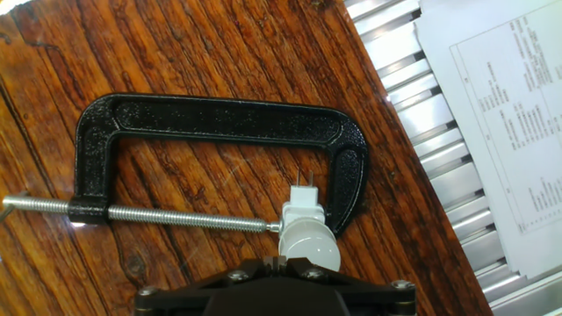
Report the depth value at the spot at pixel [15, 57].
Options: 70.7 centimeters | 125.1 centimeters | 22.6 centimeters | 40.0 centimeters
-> 40.0 centimeters
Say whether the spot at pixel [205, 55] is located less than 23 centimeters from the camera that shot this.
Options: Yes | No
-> No
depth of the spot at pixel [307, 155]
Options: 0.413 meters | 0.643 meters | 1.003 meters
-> 0.413 meters
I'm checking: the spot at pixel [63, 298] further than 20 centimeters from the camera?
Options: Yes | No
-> Yes
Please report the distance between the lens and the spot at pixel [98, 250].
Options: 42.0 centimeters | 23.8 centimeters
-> 42.0 centimeters
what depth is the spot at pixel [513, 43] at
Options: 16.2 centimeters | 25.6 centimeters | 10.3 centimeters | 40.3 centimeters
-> 40.3 centimeters
